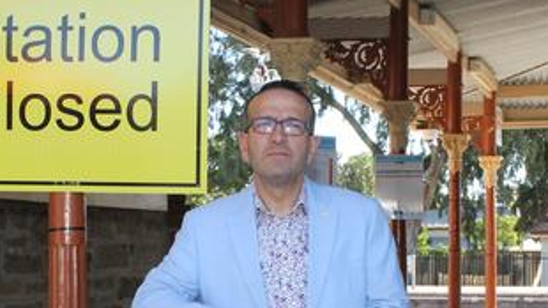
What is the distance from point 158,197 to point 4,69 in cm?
583

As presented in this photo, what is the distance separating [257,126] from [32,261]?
4374 millimetres

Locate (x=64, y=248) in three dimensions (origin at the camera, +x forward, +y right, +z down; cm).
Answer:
(356, -57, 26)

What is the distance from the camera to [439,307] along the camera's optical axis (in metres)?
25.3

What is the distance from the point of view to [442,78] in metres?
15.6

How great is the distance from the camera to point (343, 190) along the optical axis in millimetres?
3058

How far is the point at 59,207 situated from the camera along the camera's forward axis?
3.55 metres

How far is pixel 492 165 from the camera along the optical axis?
16234mm

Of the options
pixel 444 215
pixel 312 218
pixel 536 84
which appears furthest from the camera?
pixel 444 215

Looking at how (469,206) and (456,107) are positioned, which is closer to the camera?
(456,107)

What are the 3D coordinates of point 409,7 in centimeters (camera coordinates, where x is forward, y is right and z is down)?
(1091, 111, -120)

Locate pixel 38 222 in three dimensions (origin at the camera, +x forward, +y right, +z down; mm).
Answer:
(7189, -1294, 373)

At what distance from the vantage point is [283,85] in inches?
117

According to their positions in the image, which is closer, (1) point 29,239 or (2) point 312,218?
(2) point 312,218

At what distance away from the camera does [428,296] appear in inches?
1026

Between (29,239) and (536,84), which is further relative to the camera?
(536,84)

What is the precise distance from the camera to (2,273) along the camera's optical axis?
265 inches

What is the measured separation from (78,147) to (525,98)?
14.7 meters

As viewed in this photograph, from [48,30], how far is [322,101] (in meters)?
30.7

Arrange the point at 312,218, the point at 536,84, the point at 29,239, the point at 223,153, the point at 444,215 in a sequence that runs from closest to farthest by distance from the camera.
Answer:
the point at 312,218 < the point at 29,239 < the point at 536,84 < the point at 223,153 < the point at 444,215

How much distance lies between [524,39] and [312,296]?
11.5 meters

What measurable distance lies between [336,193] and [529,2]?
910 centimetres

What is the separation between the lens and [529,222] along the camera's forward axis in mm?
38616
